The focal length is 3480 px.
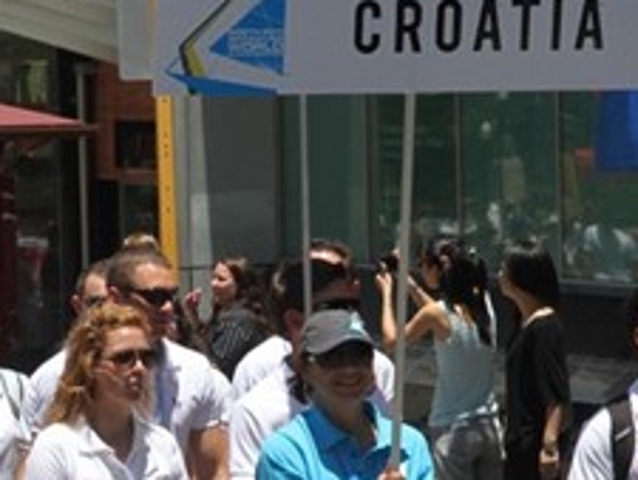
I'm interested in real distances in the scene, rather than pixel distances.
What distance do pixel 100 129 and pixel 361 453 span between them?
952 inches

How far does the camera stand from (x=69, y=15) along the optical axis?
29580mm

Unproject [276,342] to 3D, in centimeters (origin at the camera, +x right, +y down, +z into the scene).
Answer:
(-14, 33, 1123)

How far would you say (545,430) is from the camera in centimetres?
1603

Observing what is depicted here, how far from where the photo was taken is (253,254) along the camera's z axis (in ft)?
96.9

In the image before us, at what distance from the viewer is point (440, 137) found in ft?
90.6

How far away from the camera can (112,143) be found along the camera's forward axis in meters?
32.7

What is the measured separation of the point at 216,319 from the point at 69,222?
1913 centimetres

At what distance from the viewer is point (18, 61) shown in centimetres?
3391

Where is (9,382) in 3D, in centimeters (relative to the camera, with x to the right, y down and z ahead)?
(-113, 52, 1269)

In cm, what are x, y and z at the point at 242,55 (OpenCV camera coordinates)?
(-26, -62, 1184)

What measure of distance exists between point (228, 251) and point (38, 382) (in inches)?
697

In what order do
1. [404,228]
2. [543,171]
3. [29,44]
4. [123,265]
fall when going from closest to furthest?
[404,228], [123,265], [543,171], [29,44]

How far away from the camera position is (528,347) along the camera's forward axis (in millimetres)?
15936

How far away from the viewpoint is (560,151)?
2594 centimetres

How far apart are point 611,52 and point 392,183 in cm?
1869

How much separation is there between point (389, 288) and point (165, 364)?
703 cm

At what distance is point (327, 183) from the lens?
96.7 ft

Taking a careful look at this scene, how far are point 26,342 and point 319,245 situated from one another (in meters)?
22.1

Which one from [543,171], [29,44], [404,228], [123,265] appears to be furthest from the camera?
[29,44]

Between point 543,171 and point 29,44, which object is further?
point 29,44

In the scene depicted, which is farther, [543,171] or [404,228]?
[543,171]

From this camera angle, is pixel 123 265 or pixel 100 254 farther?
pixel 100 254
